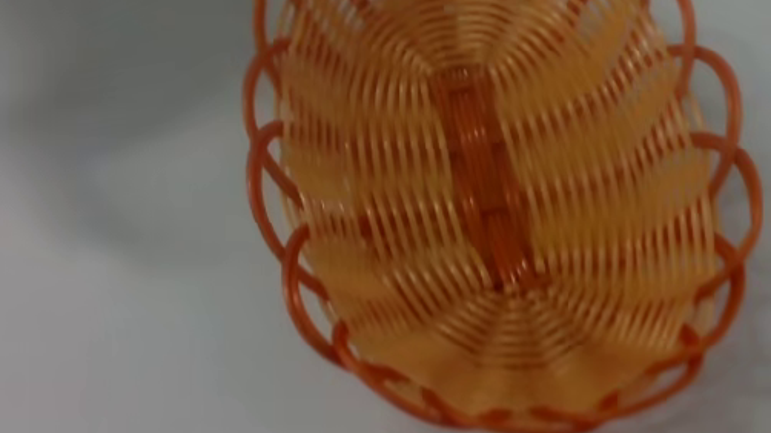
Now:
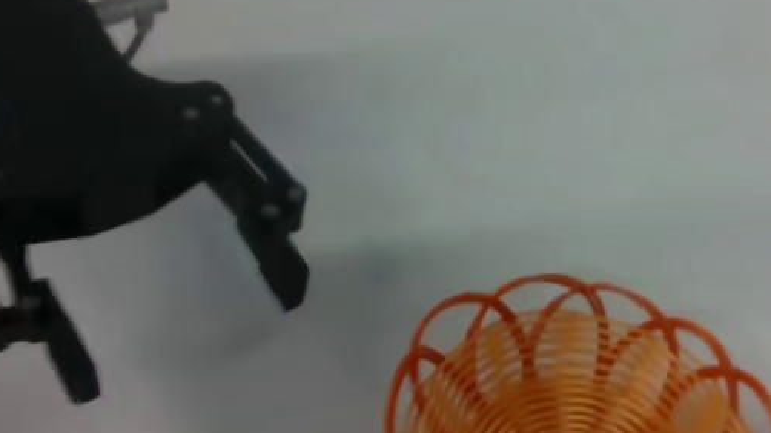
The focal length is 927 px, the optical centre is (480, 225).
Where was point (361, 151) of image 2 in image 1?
out of view
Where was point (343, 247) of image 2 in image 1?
out of view
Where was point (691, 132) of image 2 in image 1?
out of view
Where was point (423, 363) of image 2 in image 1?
out of view
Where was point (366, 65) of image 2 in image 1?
out of view
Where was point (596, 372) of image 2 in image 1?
out of view
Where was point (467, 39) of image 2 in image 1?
out of view
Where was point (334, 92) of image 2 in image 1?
out of view
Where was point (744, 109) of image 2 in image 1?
out of view
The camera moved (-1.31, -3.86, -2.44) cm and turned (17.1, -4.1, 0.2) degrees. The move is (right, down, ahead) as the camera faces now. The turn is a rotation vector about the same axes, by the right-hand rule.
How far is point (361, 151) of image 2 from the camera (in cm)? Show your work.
In image 1: out of view, so can't triangulate
Estimated depth ≈ 42.7 cm
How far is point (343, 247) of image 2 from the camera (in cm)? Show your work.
In image 1: out of view, so can't triangulate
Estimated depth ≈ 38.5 cm
